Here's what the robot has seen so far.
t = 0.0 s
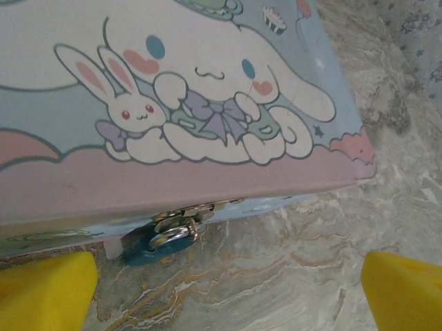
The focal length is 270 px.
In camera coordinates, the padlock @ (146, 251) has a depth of 0.11 m.
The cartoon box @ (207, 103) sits 0.08 m from the camera.
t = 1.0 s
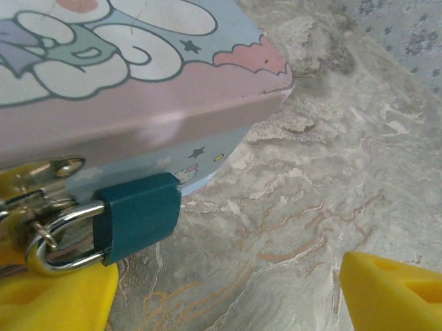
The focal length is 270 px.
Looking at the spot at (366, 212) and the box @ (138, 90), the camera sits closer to the box @ (138, 90).
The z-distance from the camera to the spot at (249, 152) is 0.18 m.
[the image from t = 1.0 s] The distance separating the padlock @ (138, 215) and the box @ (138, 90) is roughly 0.03 m.
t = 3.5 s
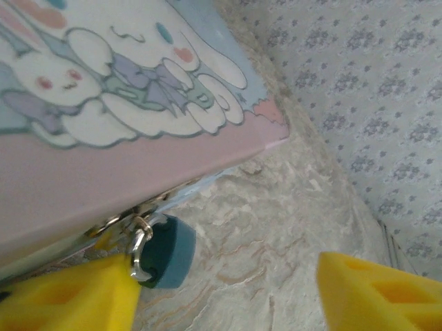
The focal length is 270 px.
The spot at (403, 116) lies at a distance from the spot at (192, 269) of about 0.59 m.
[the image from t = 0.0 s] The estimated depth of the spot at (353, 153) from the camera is 0.11 m.
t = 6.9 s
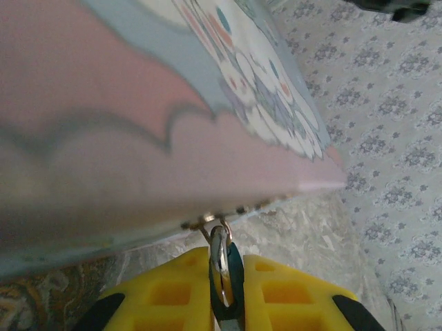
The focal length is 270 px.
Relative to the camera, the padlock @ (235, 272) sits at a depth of 0.07 m.
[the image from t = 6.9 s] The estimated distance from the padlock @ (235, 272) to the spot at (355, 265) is 0.42 m.
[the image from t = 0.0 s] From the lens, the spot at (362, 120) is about 0.31 m away.
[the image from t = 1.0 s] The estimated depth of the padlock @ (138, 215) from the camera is 0.07 m.
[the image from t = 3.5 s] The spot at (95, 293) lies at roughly 0.07 m from the camera.
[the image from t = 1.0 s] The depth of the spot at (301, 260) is 0.15 m.
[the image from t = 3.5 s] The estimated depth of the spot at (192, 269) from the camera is 0.14 m.
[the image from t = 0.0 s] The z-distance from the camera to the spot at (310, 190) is 0.10 m.
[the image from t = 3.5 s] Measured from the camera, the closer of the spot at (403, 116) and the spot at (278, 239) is the spot at (278, 239).
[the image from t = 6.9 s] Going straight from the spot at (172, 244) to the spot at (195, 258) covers 0.05 m.
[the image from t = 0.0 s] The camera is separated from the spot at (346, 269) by 0.20 m.
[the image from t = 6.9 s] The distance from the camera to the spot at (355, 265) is 0.42 m.
